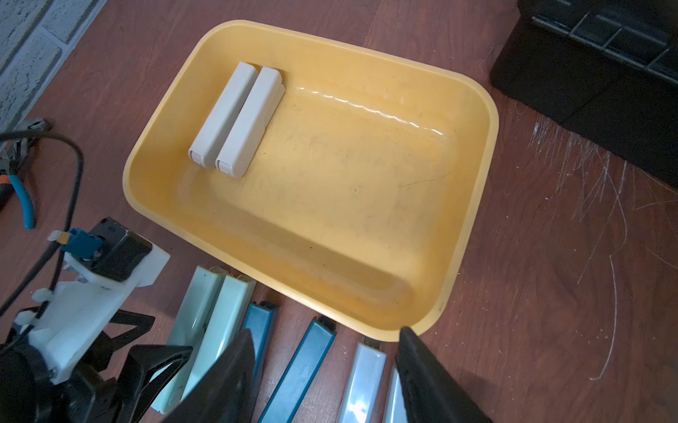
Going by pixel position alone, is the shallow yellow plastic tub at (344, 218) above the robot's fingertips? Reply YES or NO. YES
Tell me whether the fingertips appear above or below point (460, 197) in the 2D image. below
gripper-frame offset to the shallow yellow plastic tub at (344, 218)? 16 millimeters to the right; 49 millimeters down; 189 millimeters forward
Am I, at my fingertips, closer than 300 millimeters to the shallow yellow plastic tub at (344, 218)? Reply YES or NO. YES
